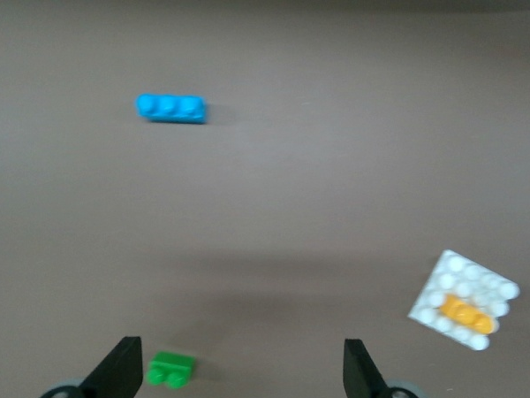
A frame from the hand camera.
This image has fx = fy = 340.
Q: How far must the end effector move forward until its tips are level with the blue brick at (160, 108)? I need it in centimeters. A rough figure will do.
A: 36 cm
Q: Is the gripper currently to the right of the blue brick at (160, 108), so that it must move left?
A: Yes
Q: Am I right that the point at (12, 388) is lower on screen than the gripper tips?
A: Yes
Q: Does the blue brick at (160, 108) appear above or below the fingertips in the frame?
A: Above
